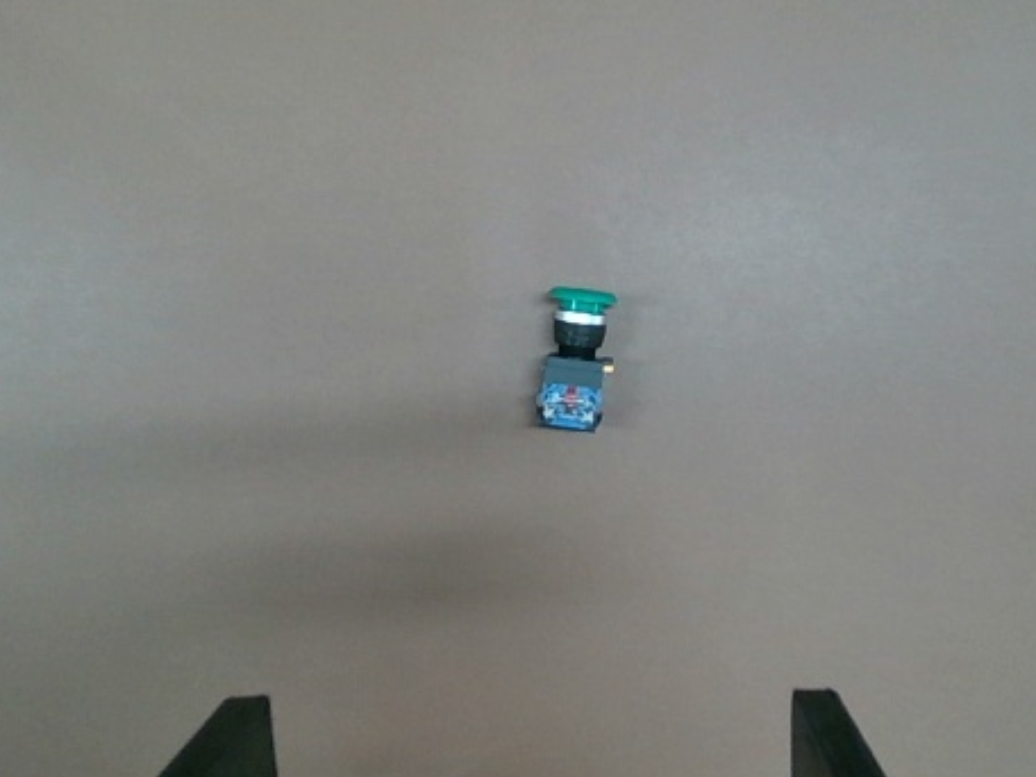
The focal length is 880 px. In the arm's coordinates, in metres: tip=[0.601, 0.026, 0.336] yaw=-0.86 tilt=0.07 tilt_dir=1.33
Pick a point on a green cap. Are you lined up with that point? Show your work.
Green cap: at (573, 298)
Going straight down, the gripper lands at: (591, 453)
Error right in the picture ≈ -0.009 m
Error up in the picture ≈ 0.089 m
Picture right, in the arm's axes = (cos(yaw), sin(yaw)) = (cos(-0.86), sin(-0.86)) = (0.652, -0.758)
Picture up, in the arm's axes = (-sin(yaw), cos(yaw)) = (0.758, 0.652)
Move = error right · picture right + error up · picture up = -0.009 · (0.652, -0.758) + 0.089 · (0.758, 0.652) = (0.062, 0.065) m
New position = tip + move = (0.601, 0.026) + (0.062, 0.065) = (0.663, 0.091) m
Distance to move = √(0.062² + 0.065²) = 0.090 m
Lined up (within 0.02 m)? 0.090 ≥ 0.02, so no
